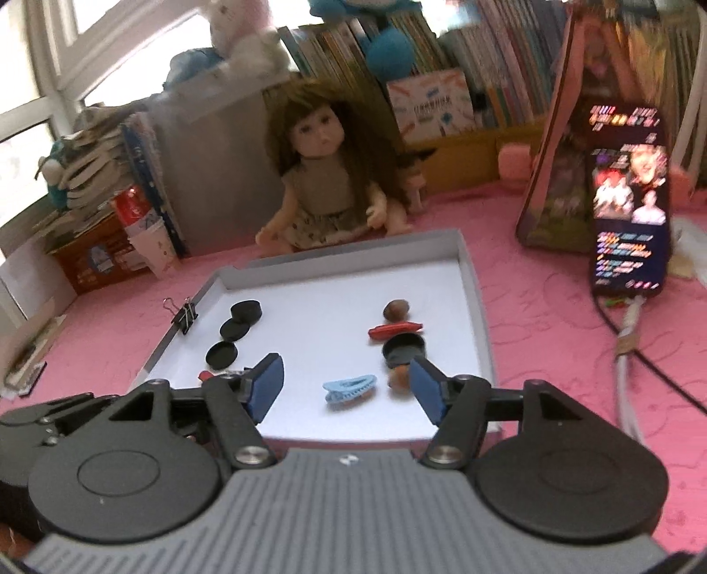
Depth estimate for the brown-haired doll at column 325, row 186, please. 422mm
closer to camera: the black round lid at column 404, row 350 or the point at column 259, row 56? the black round lid at column 404, row 350
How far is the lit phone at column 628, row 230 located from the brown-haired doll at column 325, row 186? 356mm
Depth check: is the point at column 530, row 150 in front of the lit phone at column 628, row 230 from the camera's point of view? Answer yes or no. no
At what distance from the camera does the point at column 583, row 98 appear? 197mm
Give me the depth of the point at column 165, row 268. 533mm
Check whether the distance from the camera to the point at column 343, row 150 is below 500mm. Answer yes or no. yes
